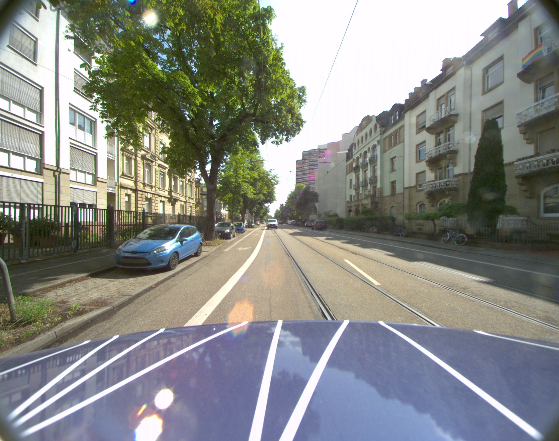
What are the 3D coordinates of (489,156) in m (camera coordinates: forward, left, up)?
(11.37, -12.11, 3.86)

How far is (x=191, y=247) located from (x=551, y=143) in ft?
72.5

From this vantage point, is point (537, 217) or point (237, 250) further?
point (537, 217)

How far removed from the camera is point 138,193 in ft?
67.9

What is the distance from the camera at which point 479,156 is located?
464 inches

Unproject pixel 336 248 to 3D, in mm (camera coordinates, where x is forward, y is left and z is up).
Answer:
(11709, -3311, -1518)

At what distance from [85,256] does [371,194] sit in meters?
35.5

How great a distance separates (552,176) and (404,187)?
14.1 m

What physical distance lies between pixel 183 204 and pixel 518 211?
37.4 metres

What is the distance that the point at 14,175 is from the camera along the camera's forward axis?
1078 centimetres

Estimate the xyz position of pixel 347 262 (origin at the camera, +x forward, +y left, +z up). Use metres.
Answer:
(7.73, -2.65, -1.57)

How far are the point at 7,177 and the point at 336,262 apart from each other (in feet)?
57.2

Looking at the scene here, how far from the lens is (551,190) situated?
41.6 ft

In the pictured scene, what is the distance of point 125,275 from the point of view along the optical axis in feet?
20.4

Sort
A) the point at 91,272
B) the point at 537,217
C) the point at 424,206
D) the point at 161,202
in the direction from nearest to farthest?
the point at 91,272
the point at 537,217
the point at 424,206
the point at 161,202

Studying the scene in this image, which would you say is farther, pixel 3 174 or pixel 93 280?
pixel 3 174

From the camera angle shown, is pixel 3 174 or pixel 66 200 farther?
pixel 66 200

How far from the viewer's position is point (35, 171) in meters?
11.9

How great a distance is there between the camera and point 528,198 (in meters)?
13.3

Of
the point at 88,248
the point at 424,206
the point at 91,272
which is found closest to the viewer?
the point at 91,272

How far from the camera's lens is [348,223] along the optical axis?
29.6m

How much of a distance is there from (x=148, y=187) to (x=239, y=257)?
19731 mm

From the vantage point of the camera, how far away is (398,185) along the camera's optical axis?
2730 centimetres
